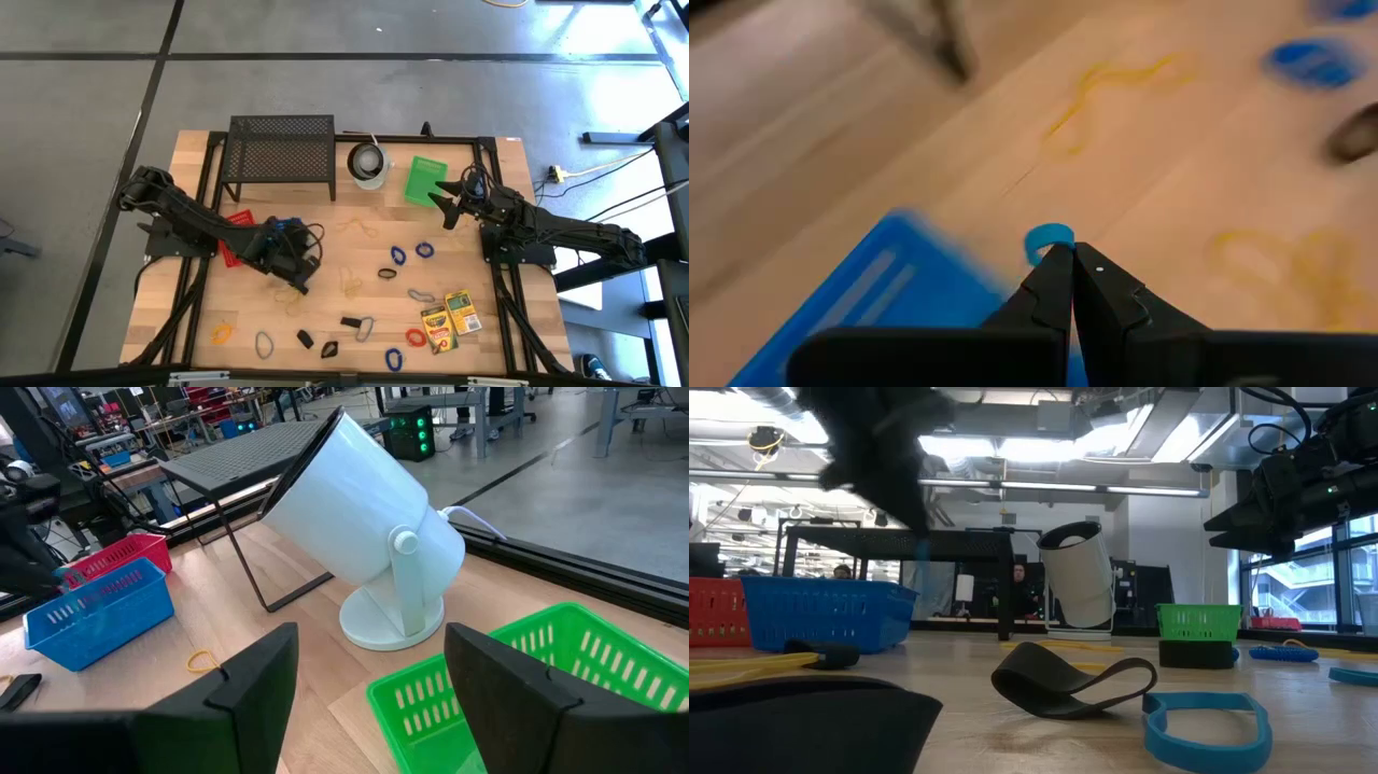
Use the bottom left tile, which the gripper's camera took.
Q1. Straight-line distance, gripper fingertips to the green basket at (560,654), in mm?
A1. Something like 193 mm.

